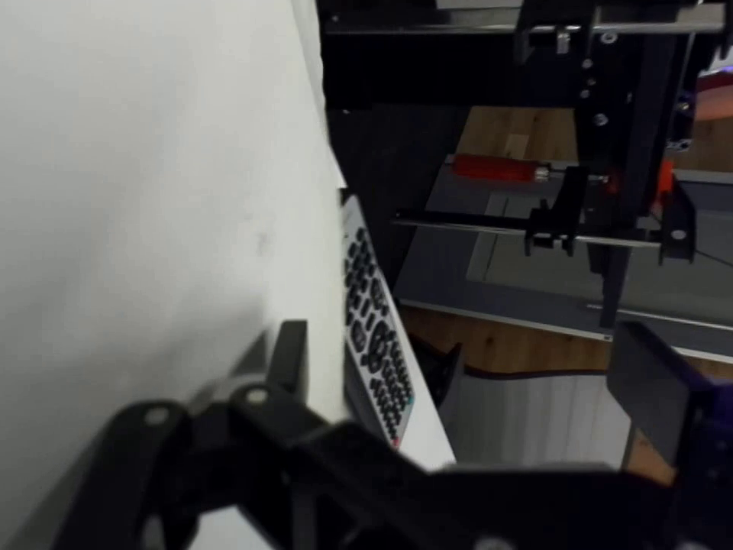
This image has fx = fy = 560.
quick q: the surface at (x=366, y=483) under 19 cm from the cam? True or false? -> true
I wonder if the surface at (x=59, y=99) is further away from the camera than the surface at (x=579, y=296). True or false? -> false
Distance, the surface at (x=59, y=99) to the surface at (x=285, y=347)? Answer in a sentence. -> The surface at (x=285, y=347) lies at a distance from the surface at (x=59, y=99) of about 7.4 cm.
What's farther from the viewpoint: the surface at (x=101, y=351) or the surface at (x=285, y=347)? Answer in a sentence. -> Between the surface at (x=101, y=351) and the surface at (x=285, y=347), the more distant from the lens is the surface at (x=285, y=347).
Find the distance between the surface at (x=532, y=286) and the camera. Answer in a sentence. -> The surface at (x=532, y=286) has a depth from the camera of 235.7 cm.
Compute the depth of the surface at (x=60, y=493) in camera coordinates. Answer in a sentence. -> Seen from the camera, the surface at (x=60, y=493) lies at a depth of 9.7 cm.
